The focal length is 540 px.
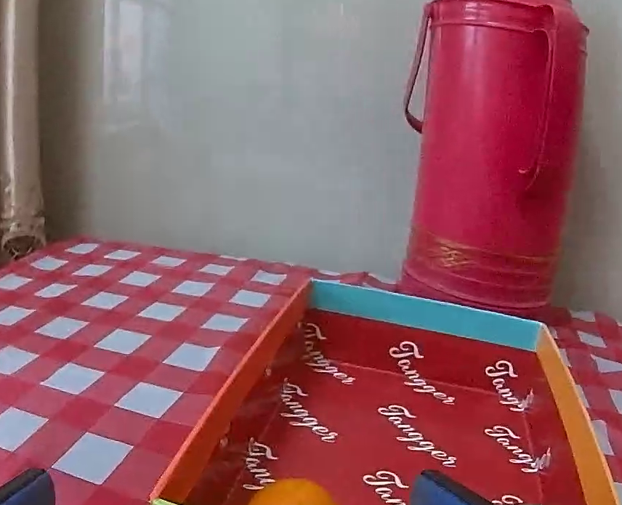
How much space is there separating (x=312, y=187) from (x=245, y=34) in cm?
19.1

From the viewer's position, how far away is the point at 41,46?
0.627 meters

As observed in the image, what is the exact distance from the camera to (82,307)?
1.388 feet

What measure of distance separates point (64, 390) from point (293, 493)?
0.593ft

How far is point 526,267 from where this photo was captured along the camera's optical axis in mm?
433

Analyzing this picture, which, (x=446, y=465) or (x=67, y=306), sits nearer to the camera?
(x=446, y=465)

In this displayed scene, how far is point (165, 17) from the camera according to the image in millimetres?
591

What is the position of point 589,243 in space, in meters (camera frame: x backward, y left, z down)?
(-0.552, -0.312, -0.022)

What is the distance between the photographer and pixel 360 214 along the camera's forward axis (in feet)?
1.956

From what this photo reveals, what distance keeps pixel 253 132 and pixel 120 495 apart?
456 mm

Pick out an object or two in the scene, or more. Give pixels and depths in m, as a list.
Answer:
- checked counter [61,379]: 0.308 m

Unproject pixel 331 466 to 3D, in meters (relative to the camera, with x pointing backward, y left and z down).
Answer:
(-0.261, -0.012, 0.108)

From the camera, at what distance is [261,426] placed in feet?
0.920

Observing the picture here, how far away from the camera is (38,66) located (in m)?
0.634

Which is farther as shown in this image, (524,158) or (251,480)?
(524,158)

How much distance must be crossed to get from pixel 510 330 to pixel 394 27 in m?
0.357

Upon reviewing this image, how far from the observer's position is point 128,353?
13.92 inches

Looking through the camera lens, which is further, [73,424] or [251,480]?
[73,424]
